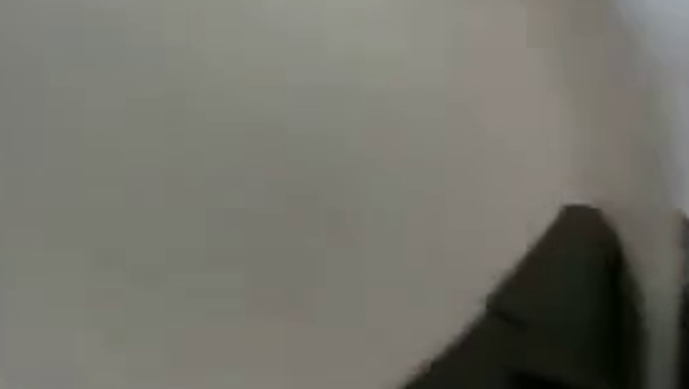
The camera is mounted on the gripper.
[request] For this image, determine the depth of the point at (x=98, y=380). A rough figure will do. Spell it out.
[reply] Fifteen centimetres
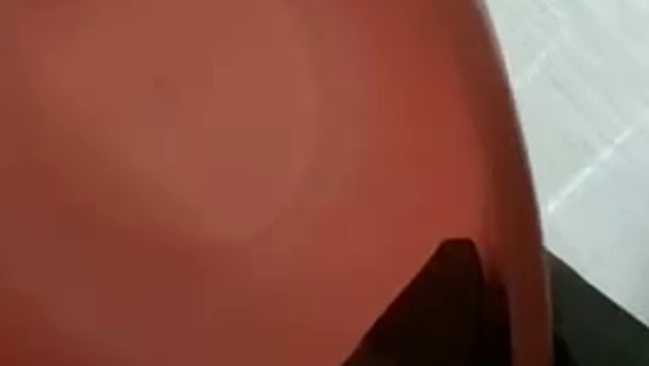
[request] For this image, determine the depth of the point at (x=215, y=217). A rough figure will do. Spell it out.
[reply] Thirteen centimetres
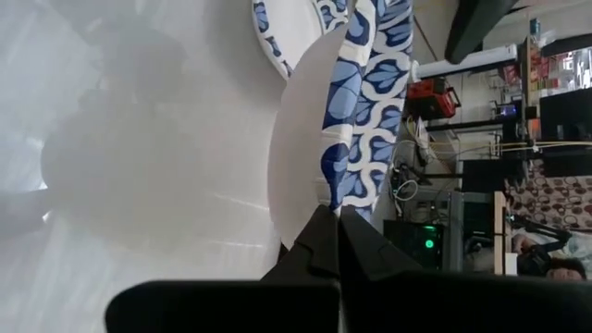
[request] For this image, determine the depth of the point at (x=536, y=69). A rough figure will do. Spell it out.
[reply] Three hundred seventy-seven centimetres
